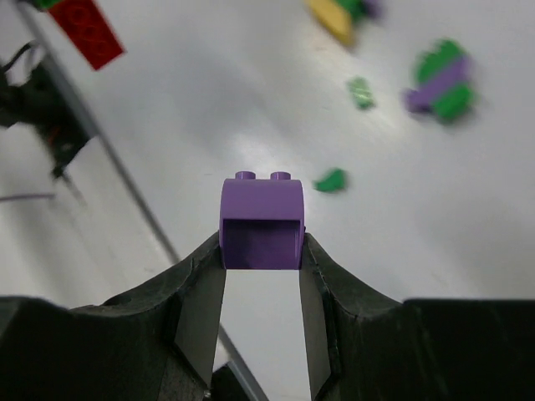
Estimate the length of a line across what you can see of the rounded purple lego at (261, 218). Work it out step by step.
Physical span ≈ 3.6 cm
Edges: (260, 269), (263, 180)
Span in the image = sqrt((263 - 260)^2 + (269 - 180)^2) = 89 px
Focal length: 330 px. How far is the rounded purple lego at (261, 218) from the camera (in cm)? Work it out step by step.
Distance from the camera = focal length * physical span / span in the image = 330 * 3.6 / 89 = 13.3 cm
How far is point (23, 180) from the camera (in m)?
0.623
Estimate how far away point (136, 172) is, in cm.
49.3
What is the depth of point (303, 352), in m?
0.380
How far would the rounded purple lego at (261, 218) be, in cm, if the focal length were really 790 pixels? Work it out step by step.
Distance from the camera = focal length * physical span / span in the image = 790 * 3.6 / 89 = 32.0 cm
